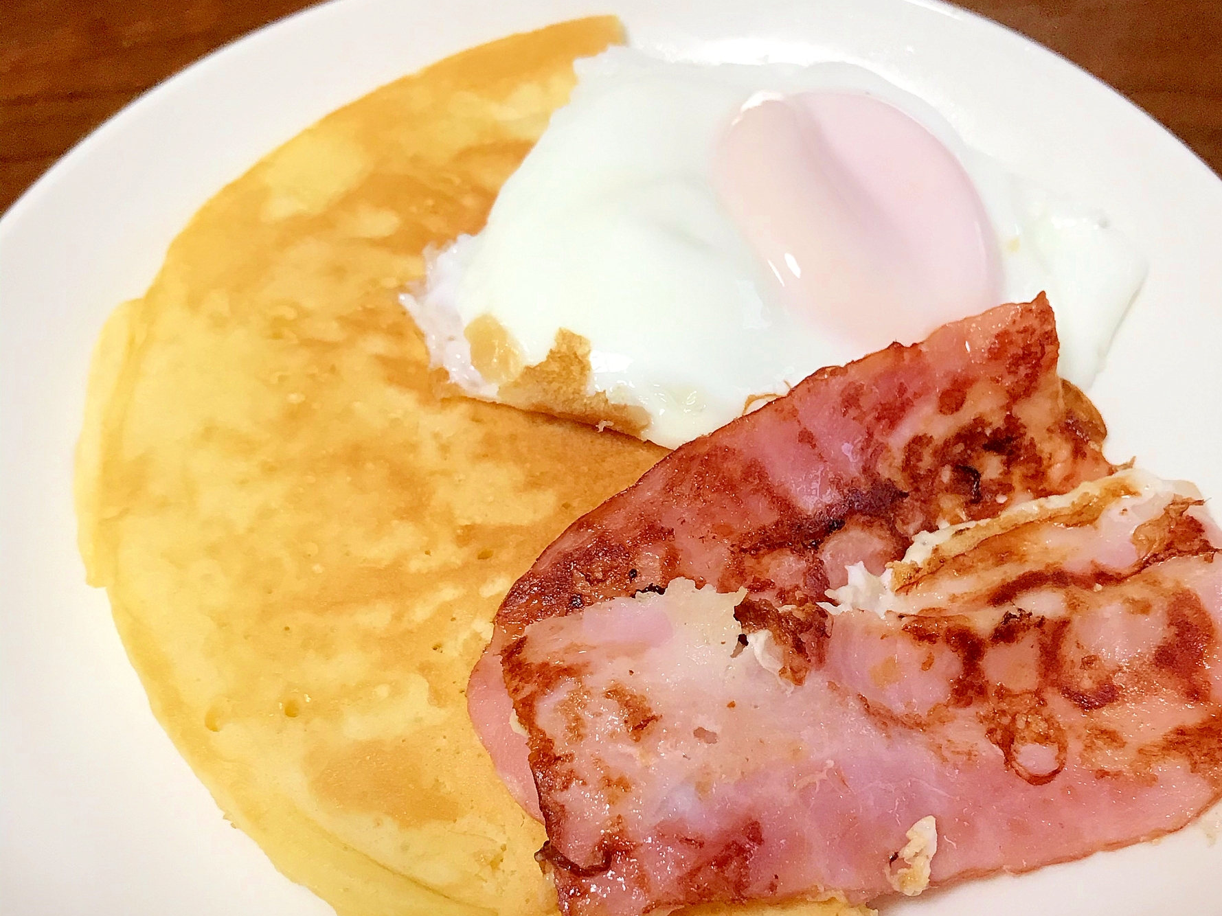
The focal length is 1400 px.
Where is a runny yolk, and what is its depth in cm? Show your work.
Pixel: (857, 215)
Edge pixels: (736, 116), (978, 311)
Size in pixels = √((978 - 736)² + (311 - 116)²) = 311 px
Real size ≈ 4.8 cm
Distance = focal length · real size / size in pixels = 1400 · 4.8 / 311 = 21.6 cm
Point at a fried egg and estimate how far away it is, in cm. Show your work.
Pixel: (746, 245)
Edge pixels: (427, 272), (1103, 218)
Size in pixels = √((1103 - 427)² + (272 - 218)²) = 678 px
Real size ≈ 10.4 cm
Distance = focal length · real size / size in pixels = 1400 · 10.4 / 678 = 21.5 cm
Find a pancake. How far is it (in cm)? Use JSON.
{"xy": [390, 603], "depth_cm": 19.1}
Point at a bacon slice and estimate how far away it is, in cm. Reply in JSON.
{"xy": [887, 676], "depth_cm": 18.5}
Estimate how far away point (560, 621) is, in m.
0.182
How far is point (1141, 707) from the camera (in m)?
0.185
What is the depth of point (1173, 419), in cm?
20.8
